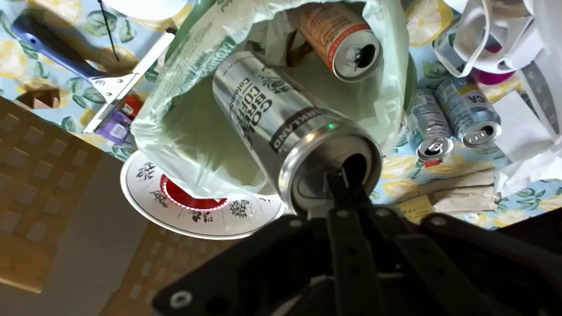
[request] Can you tell how far the orange metal can at (331, 32) is from the camera? Round it. Spell it out.
[reply] Thirty-two centimetres
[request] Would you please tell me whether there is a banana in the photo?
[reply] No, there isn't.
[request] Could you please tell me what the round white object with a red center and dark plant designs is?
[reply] It appears to be a decorated plate.
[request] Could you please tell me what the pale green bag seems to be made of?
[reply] The bag seems to be made of thin plastic.
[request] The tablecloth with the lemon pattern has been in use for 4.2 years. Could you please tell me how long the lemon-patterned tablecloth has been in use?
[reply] The lemon-patterned tablecloth has been in use for 4.2 years.
